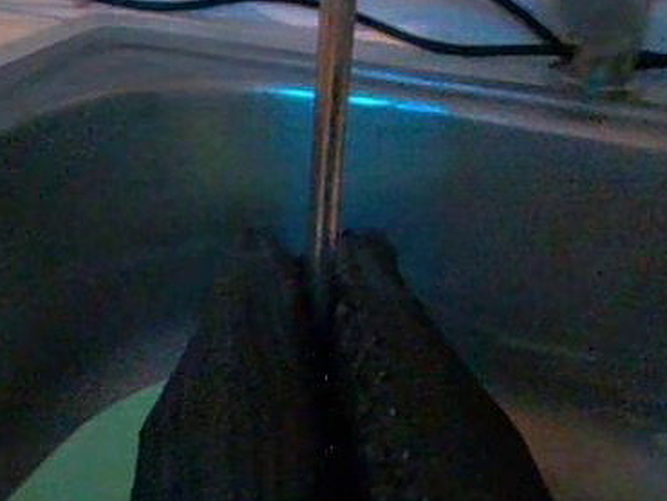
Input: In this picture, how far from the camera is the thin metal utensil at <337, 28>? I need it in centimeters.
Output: Close to 8.4 centimeters.
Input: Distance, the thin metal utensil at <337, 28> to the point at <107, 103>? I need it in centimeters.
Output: ~25.8 centimeters
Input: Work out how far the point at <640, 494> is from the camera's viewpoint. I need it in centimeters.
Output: It's roughly 36.2 centimeters from the lens.
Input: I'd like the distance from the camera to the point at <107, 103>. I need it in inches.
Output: The camera is 12.5 inches from the point at <107, 103>.
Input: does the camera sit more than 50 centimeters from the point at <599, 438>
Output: no
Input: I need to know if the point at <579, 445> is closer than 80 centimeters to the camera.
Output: yes
